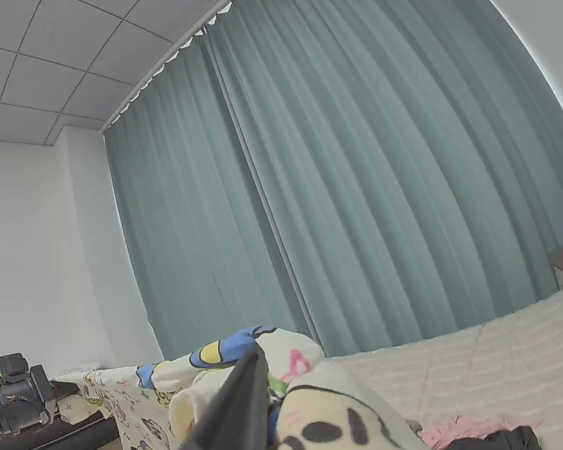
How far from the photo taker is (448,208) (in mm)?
1281

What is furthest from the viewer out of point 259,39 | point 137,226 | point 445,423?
point 137,226

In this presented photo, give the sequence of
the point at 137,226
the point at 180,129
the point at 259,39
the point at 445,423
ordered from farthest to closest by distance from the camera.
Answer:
1. the point at 137,226
2. the point at 180,129
3. the point at 259,39
4. the point at 445,423

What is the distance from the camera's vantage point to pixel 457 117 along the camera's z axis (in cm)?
121.7

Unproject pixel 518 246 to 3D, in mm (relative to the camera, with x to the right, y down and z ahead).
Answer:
(1132, 125, 1139)

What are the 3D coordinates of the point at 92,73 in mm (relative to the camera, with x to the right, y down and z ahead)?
(-1626, -1273, 1941)

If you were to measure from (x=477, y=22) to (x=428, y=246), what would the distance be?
120.5cm

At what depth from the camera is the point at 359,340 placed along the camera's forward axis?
1.537m

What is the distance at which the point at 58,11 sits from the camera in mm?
1251

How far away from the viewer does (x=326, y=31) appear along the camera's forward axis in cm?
148.2

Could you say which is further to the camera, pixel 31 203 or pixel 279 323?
pixel 31 203

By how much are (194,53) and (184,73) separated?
19.0cm

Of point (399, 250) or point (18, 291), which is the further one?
point (18, 291)

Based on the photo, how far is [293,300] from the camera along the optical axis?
1.721 meters

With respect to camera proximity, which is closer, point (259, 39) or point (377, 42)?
point (377, 42)

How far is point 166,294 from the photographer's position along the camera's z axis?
7.596 feet

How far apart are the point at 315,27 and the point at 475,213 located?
140.0 cm

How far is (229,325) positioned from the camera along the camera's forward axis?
199.6cm

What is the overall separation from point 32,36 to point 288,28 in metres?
1.830

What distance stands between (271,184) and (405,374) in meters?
1.245

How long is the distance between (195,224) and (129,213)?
2.989 ft

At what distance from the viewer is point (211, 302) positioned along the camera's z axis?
2.064m

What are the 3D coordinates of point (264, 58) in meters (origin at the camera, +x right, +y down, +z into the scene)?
(-0.107, -1.100, 1.698)
